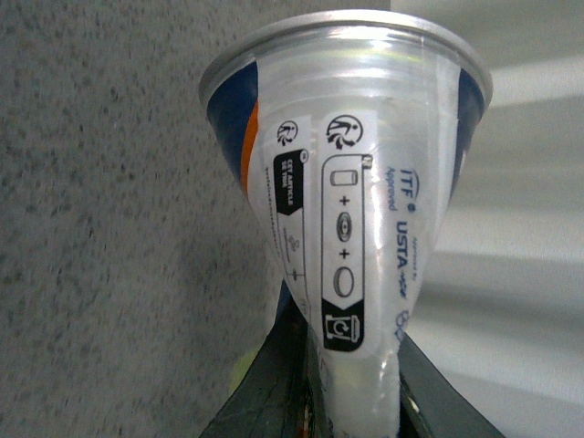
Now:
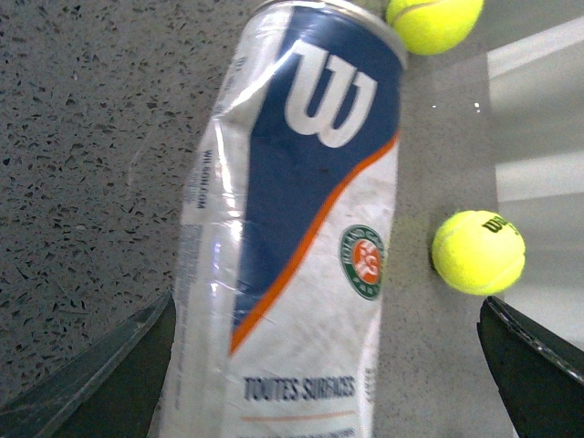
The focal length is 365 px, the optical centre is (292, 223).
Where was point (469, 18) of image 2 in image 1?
out of view
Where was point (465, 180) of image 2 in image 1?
hidden
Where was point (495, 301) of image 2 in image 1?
on the gripper
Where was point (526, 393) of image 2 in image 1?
on the gripper
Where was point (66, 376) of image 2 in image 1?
on the gripper
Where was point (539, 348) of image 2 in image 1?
on the gripper
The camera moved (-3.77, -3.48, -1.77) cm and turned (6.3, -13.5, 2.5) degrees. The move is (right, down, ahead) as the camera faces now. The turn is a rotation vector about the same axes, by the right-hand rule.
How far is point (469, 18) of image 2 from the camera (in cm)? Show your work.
Same point in image 1: out of view, so can't triangulate
Depth ≈ 24.8 cm
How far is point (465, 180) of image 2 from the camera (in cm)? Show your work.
Same point in image 1: hidden, so can't triangulate
Depth ≈ 37.5 cm
